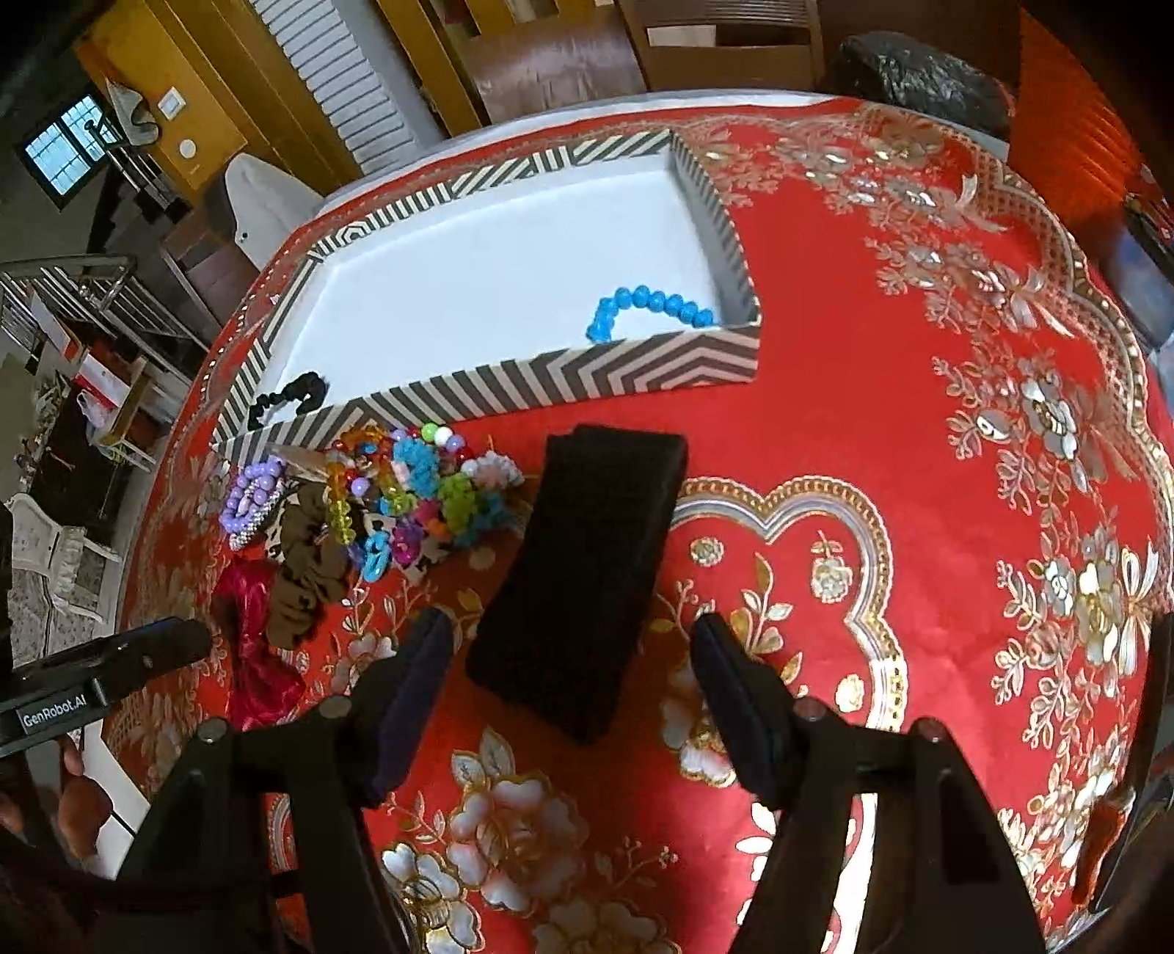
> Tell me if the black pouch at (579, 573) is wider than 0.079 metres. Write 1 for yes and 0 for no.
0
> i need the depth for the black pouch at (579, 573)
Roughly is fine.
6 inches
